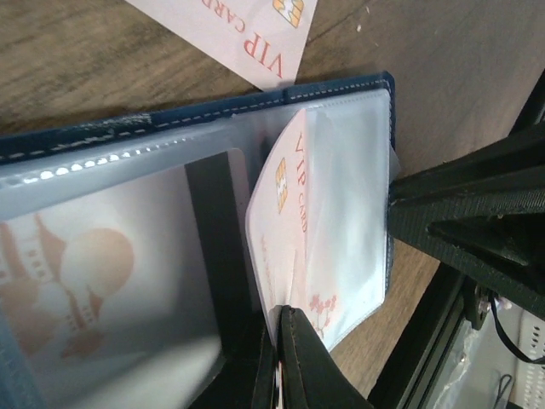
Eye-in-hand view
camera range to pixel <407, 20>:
0.146 m
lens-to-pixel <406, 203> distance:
0.135 m
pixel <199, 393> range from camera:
0.096 m
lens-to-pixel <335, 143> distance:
0.115 m
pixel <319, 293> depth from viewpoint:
0.126 m
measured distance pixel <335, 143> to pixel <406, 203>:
0.043 m
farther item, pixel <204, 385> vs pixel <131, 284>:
pixel <204, 385>
